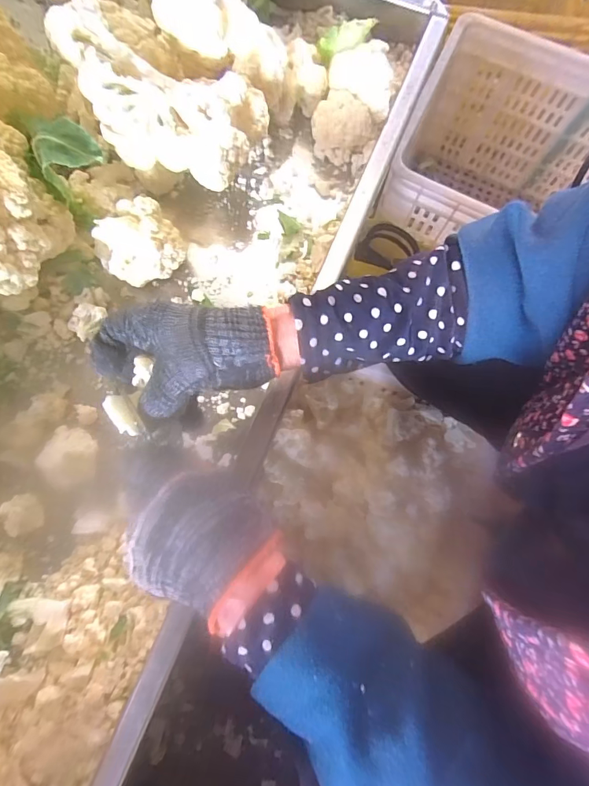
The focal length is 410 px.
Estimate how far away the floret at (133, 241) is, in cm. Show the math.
Edges: (116, 203), (171, 276)
Real span ~ 9.4 cm
Span in the image = sqrt((171 - 116)**2 + (276 - 203)**2) = 91 px
Depth = focal length * real span / span in the image = 410 * 9.4 / 91 = 42.4 cm
